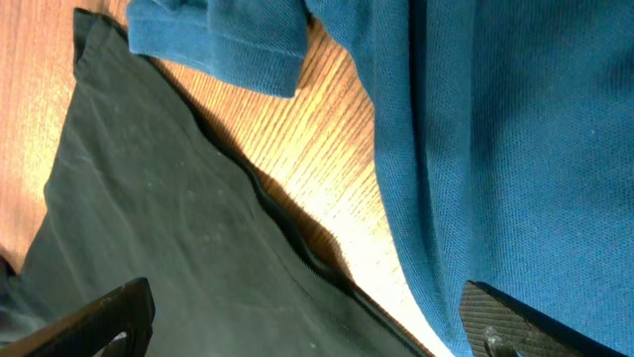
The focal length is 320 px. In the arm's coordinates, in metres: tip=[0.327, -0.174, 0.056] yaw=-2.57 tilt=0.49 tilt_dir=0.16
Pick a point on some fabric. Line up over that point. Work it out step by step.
Fabric: pixel (163, 214)
Where the gripper would land: (376, 221)
Offset right in the image: about -0.153 m
Offset up in the image: about -0.024 m (as if seen from straight overhead; perspective puts the point's pixel above the landing spot)
Image right, in the arm's axes = (cos(yaw), sin(yaw)) = (cos(-2.57), sin(-2.57)) = (-0.841, -0.541)
Image up, in the arm's axes = (-sin(yaw), cos(yaw)) = (0.541, -0.841)
Move = offset right * image right + offset up * image up = -0.153 * (-0.841, -0.541) + (-0.024) * (0.541, -0.841) = (0.116, 0.103) m
Goal = tip + move = (0.327, -0.174) + (0.116, 0.103) = (0.443, -0.071) m
Distance to move = sqrt(0.116^2 + 0.103^2) = 0.155 m
Lined up before the move (within 0.02 m)? 0.155 >= 0.02, so no
